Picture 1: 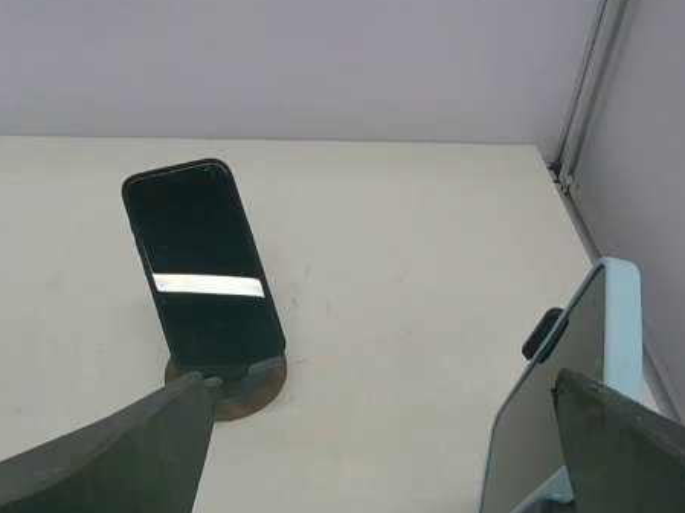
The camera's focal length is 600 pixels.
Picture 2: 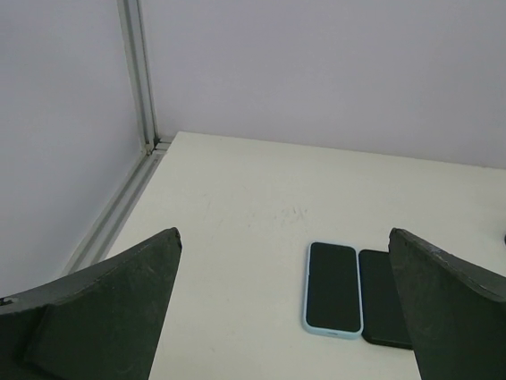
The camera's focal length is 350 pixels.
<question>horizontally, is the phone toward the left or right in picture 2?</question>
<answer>right</answer>
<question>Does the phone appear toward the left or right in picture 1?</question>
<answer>left</answer>
